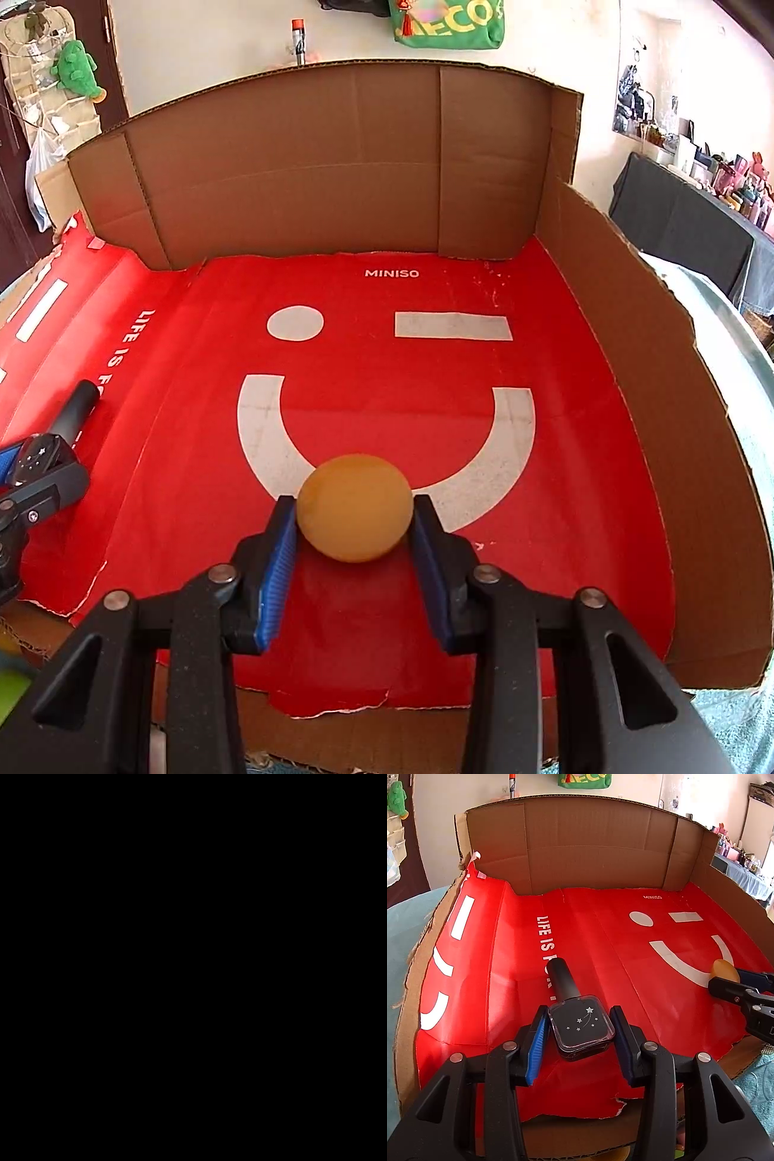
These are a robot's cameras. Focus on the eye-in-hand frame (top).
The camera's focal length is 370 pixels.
[INFO] line length the orange ball seen at (x=355, y=510) to the red sheet seen at (x=560, y=506): 3.1 inches.
[INFO] the orange ball seen at (x=355, y=510) aperture needed: 1.5 inches.
[INFO] estimated depth of the red sheet seen at (x=560, y=506): 4.8 inches.
